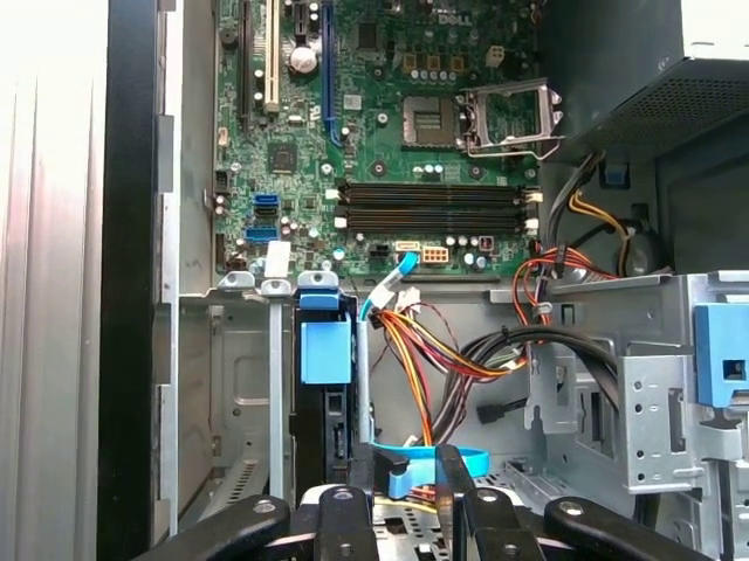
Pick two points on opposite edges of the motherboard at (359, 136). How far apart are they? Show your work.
True size: about 22.5 cm
Endpoints: (216, 134), (517, 139)
Size in the image = sqrt((517 - 216)^2 + (139 - 134)^2) = 301 px
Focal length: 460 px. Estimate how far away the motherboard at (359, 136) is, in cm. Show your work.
Distance = focal length * true size / size in the image = 460 * 22.5 / 301 = 34.4 cm
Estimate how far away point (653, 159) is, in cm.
37.3
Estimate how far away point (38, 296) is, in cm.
34.2
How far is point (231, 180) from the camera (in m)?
0.340
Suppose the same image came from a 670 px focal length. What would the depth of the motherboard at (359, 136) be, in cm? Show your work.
Distance = focal length * true size / size in the image = 670 * 22.5 / 301 = 50.1 cm
